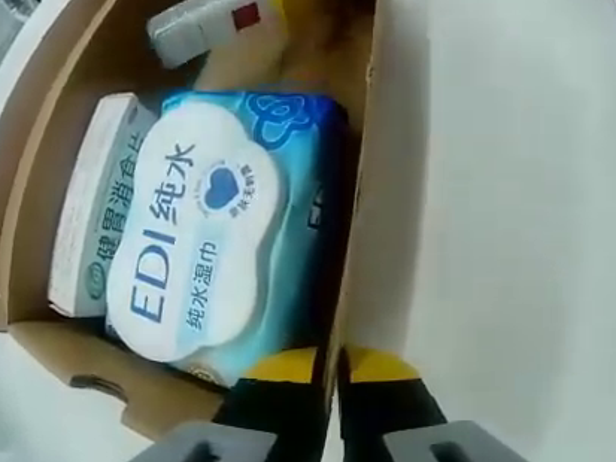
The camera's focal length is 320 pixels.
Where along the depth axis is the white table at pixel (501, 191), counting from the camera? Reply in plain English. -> In camera coordinates, the white table at pixel (501, 191) has a depth of 15.2 cm.
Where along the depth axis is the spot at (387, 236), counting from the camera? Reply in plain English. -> In camera coordinates, the spot at (387, 236) has a depth of 16.2 cm.
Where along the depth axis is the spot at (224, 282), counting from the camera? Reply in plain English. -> In camera coordinates, the spot at (224, 282) has a depth of 10.9 cm.
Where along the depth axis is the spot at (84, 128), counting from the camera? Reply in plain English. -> In camera coordinates, the spot at (84, 128) has a depth of 13.4 cm.
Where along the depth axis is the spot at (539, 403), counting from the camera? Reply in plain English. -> In camera coordinates, the spot at (539, 403) has a depth of 12.5 cm.
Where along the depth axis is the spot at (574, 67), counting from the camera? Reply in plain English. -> In camera coordinates, the spot at (574, 67) has a depth of 14.9 cm.
